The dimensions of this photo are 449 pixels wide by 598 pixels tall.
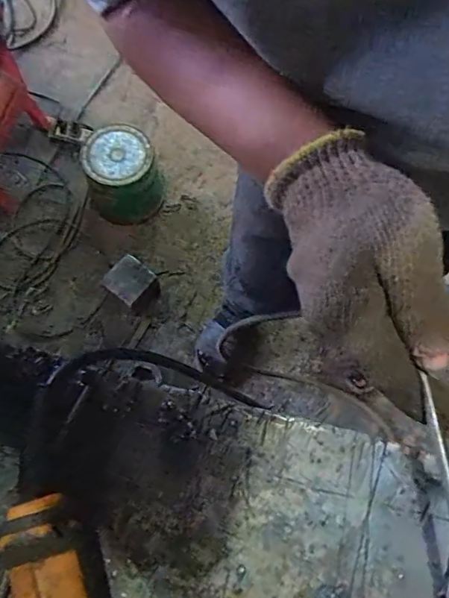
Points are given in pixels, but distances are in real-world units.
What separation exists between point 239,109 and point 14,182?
1.079m

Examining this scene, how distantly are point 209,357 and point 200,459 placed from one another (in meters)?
0.863

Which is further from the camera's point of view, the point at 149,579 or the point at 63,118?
the point at 63,118

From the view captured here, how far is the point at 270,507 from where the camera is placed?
24.2 centimetres

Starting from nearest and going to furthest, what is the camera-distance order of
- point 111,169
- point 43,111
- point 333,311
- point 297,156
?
point 333,311
point 297,156
point 111,169
point 43,111

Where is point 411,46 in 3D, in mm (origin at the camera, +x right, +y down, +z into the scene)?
(92, -125, 232)

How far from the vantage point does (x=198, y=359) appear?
112.5 centimetres

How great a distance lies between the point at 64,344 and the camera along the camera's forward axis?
1.106 meters

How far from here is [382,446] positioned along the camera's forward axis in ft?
0.820

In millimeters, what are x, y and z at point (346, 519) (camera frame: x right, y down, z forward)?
(63, 113, 240)

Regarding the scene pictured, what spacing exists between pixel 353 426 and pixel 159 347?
0.499 m

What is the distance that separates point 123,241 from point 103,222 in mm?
81

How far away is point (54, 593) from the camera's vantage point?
0.186 m

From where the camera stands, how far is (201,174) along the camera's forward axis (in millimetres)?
1307

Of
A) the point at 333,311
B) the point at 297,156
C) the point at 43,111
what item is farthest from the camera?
the point at 43,111

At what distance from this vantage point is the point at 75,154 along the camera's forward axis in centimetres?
129.1

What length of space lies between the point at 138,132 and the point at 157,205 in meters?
0.208

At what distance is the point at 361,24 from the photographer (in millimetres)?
229

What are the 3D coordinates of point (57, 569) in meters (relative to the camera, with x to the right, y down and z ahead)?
(-0.067, 0.109, 0.188)

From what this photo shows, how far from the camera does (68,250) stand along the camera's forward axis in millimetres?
1212

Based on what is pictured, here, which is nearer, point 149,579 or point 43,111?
point 149,579

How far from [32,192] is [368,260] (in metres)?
1.205

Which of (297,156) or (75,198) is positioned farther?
(75,198)
